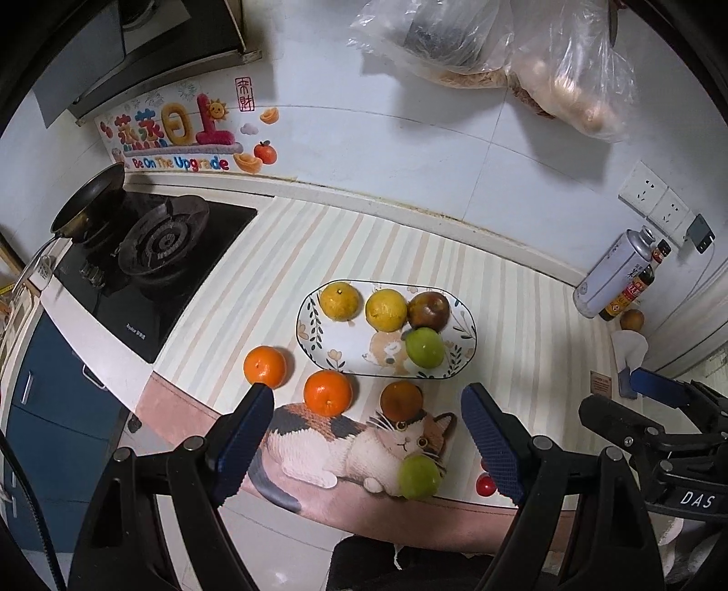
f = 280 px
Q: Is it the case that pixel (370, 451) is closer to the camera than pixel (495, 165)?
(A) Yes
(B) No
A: A
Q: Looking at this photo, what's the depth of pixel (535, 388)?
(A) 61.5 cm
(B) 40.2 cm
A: B
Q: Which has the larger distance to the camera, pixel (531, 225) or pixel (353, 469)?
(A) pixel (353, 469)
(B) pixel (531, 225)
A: B
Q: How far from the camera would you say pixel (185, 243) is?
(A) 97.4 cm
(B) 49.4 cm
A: B
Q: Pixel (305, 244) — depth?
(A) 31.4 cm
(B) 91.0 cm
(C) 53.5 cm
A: C
